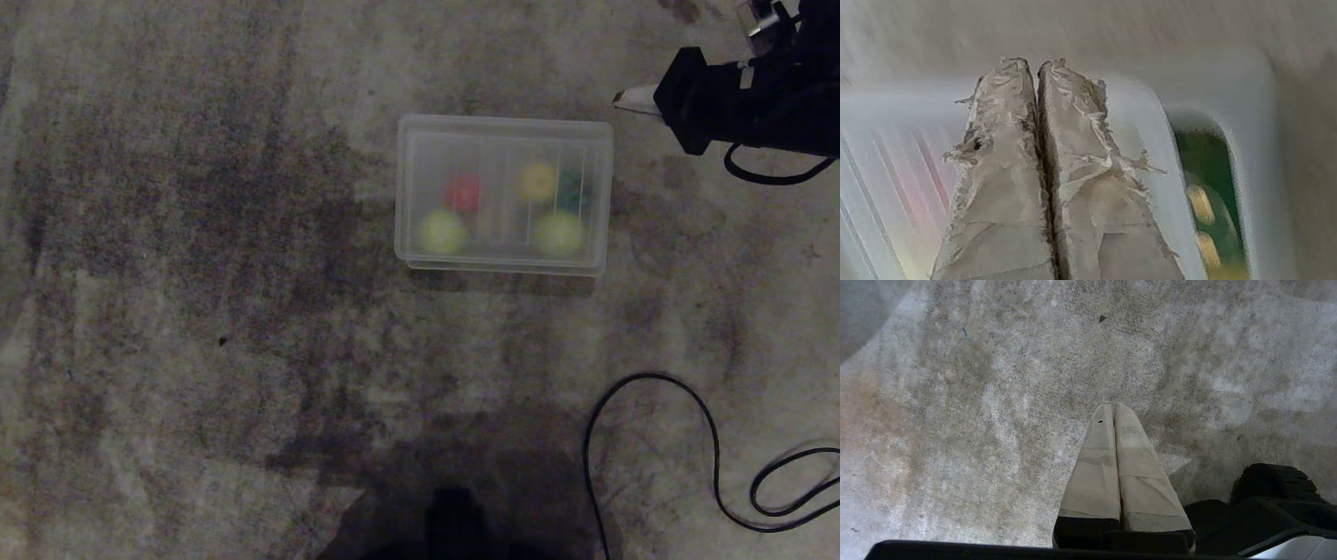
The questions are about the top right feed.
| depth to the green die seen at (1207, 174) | 0.270 m |
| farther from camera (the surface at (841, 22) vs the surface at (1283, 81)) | the surface at (841, 22) |
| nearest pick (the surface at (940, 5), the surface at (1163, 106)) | the surface at (1163, 106) |
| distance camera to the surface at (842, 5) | 0.348 m |
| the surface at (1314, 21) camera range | 0.217 m |
